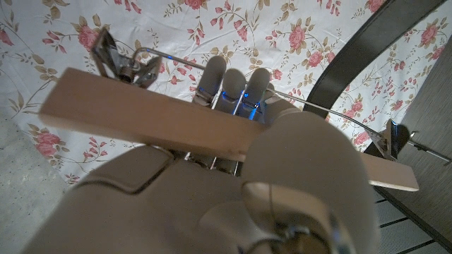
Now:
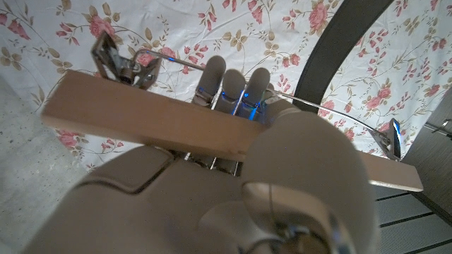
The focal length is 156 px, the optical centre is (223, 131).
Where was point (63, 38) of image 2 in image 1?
[50, 45]
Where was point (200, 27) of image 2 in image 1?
[189, 41]
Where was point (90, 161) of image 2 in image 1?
[70, 170]
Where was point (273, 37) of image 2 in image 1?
[257, 54]
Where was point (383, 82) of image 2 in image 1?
[356, 97]
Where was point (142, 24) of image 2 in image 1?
[132, 36]
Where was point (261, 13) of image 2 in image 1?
[246, 31]
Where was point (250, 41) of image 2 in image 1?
[236, 56]
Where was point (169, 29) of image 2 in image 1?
[159, 42]
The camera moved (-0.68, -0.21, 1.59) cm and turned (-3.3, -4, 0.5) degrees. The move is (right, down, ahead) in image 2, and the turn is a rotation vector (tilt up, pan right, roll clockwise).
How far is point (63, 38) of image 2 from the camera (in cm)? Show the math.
Match in image 1: (50, 45)
Lens distortion: small, but non-square pixels can throw off triangulation
Estimated depth ≈ 39.7 cm
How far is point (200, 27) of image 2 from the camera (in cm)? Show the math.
Match in image 1: (189, 41)
Lens distortion: small, but non-square pixels can throw off triangulation
Estimated depth ≈ 42.6 cm
